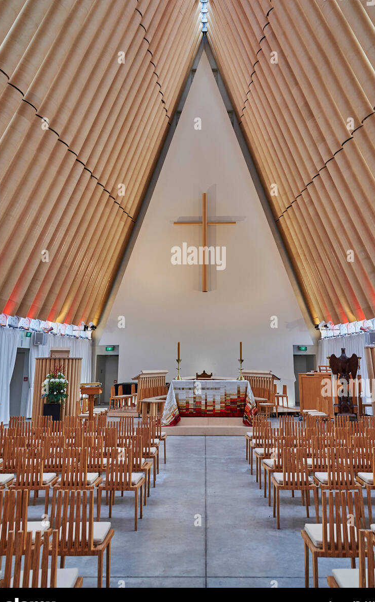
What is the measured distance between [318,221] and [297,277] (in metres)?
4.04

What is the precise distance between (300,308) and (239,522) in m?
11.9

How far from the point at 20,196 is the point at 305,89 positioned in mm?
6713

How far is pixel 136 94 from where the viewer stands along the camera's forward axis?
41.4 feet

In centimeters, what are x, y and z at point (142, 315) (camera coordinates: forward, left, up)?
(1605, 156, -50)

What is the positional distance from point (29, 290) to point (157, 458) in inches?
245

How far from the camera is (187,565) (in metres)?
3.71

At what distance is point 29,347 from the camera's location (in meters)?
12.3

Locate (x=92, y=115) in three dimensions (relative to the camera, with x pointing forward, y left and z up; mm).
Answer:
(10455, 2198, 4312)

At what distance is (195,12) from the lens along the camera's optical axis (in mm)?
15113

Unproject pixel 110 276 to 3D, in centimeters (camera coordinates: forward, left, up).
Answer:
(1657, 278, 91)

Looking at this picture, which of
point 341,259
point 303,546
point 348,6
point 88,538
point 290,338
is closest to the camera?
point 88,538

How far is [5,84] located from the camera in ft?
23.4

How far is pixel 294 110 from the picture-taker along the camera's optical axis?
11149 millimetres

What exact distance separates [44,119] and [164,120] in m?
7.95

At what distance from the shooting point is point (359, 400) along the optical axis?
10.3 meters

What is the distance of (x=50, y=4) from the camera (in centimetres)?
736

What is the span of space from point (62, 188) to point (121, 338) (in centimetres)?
659

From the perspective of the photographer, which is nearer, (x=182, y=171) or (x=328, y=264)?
(x=328, y=264)

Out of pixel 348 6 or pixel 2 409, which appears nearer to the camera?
pixel 348 6

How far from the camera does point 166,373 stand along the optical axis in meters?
14.3

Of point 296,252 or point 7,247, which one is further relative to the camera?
point 296,252

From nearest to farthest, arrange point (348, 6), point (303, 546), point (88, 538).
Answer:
point (88, 538) → point (303, 546) → point (348, 6)
